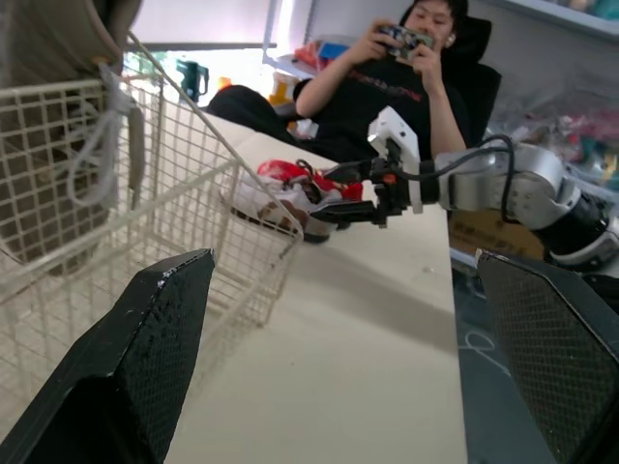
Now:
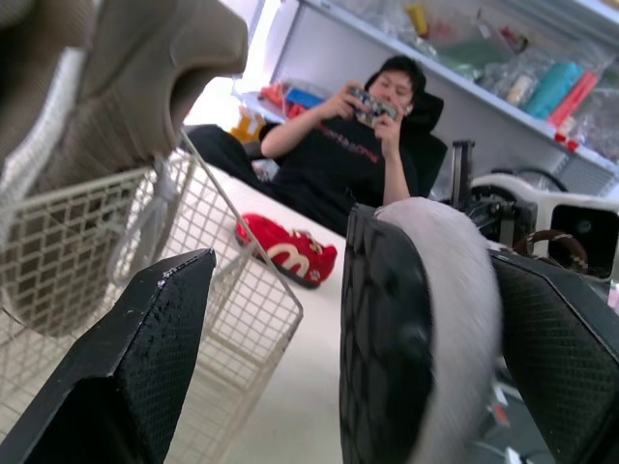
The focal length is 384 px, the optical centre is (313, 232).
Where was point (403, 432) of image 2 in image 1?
moved
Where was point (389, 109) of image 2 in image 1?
[424, 38]
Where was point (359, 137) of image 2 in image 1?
[398, 79]
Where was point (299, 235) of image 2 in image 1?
[322, 174]
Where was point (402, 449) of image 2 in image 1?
moved
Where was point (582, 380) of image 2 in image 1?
on the gripper
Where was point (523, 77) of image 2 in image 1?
out of view
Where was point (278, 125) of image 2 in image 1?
[309, 80]
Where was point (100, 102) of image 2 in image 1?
[15, 4]
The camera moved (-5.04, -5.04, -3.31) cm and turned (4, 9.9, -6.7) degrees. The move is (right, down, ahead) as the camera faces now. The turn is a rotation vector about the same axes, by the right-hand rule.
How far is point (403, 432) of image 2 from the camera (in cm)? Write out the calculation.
Match in image 1: it moved, so can't triangulate
Depth ~ 7.0 cm
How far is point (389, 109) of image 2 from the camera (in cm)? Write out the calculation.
Match in image 1: (424, 38)
Lens distortion: small
Corrected for the turn = (424, 38) rotated by (-4, -9.9, 6.7) degrees = (371, 86)
Shift in y = 86 - 109 = -23 px
Pixels from centre = 86 - 232 = -146 px
Depth = (focal length * move down - pixels from centre * move ahead) / shift = (384 * (-5.04) - (-146) * (-3.31)) / (-23) = (-1935.36 - 483.26) / (-23) = -2418.62 / (-23) = 105.2 cm
